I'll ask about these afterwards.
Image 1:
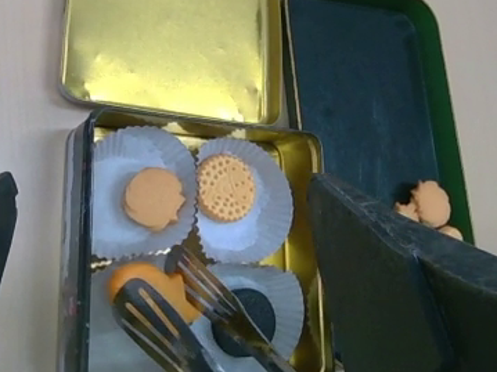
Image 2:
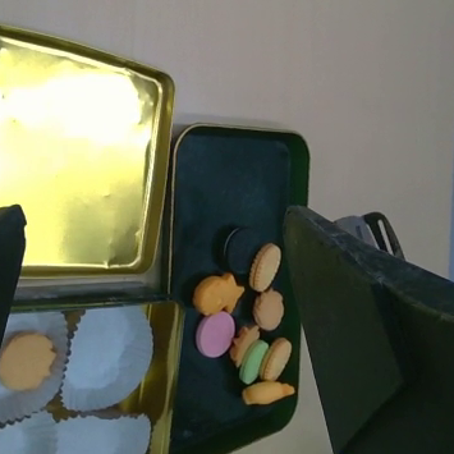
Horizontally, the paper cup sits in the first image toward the left.
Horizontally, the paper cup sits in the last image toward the left.
